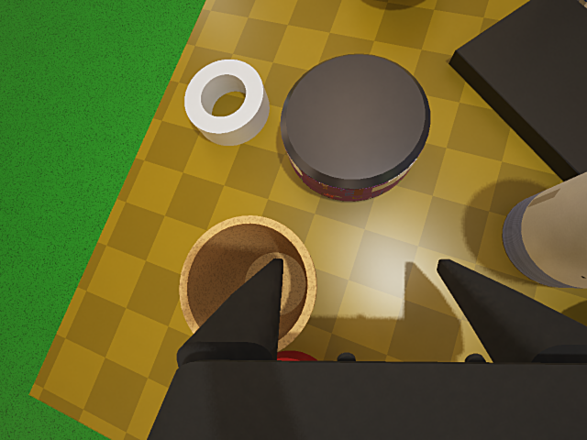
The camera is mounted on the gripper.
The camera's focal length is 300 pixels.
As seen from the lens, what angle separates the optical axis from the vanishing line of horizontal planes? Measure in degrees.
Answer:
76°.
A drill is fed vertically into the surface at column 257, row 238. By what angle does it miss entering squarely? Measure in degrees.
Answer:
83°.
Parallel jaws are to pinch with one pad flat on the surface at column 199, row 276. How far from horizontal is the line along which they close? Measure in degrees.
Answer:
3°.
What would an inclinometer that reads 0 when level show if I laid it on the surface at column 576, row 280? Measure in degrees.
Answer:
90°.
